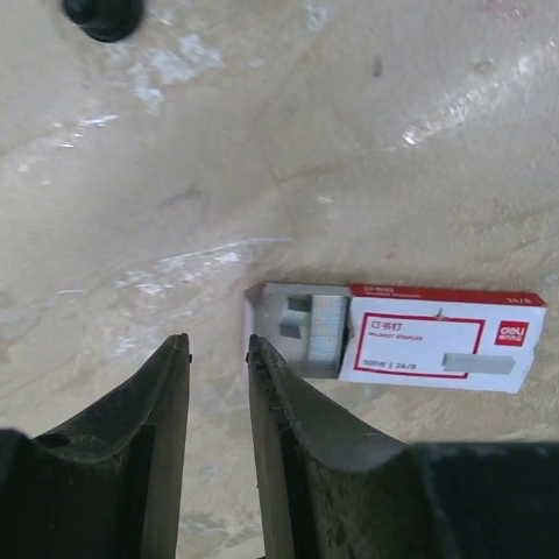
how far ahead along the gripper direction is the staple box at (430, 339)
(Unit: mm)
29mm
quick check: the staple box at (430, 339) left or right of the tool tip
right
